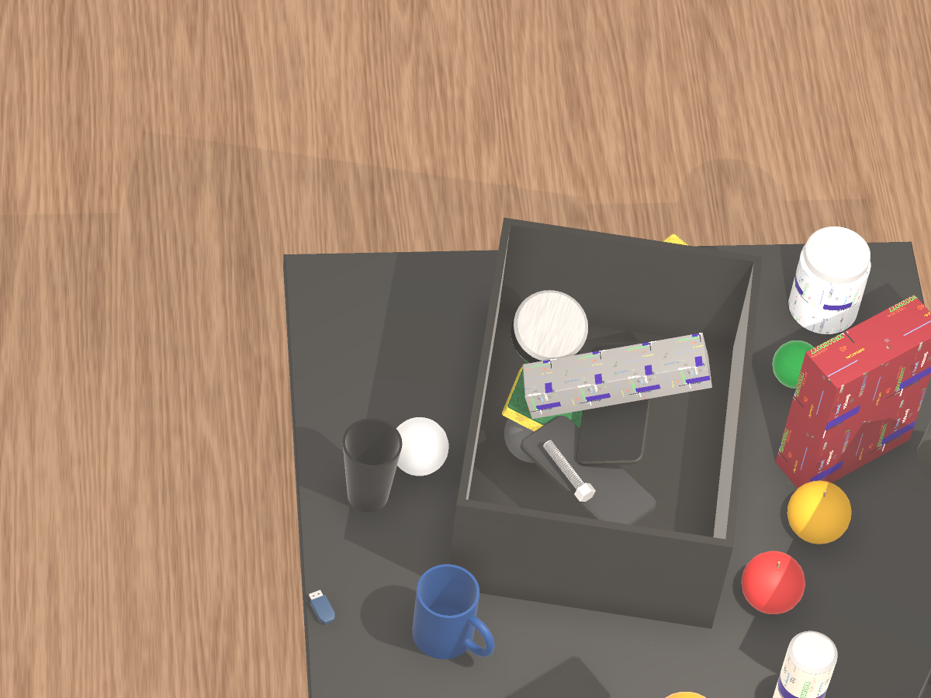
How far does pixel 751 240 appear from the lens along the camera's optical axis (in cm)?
458.8

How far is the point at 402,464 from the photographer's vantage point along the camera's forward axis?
352.8 cm

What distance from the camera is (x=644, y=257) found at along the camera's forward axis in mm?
3585

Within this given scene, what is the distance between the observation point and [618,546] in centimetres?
336.2

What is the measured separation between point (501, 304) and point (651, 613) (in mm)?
448

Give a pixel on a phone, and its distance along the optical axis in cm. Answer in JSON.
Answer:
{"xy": [606, 480], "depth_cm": 346.1}

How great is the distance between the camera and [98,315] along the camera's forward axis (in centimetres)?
442.3

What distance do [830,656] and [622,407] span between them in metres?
0.380

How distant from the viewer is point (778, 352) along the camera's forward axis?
11.970ft

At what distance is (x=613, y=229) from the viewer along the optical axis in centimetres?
458.1

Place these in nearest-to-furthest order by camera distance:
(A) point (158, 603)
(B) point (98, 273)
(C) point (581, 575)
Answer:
(C) point (581, 575), (A) point (158, 603), (B) point (98, 273)

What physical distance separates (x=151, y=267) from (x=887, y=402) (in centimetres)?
134.7

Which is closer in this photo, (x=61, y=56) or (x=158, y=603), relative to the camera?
(x=158, y=603)

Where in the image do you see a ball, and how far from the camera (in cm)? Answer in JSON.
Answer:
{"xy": [790, 361], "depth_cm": 363.3}

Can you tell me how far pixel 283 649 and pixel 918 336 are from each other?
108.2 centimetres

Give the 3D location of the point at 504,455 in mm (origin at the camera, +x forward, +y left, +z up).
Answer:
(3584, -45, -123)

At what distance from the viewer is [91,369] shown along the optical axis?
171.92 inches

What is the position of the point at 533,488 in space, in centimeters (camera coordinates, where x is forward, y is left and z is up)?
(356.0, -7.8, -15.9)

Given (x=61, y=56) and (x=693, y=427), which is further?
(x=61, y=56)
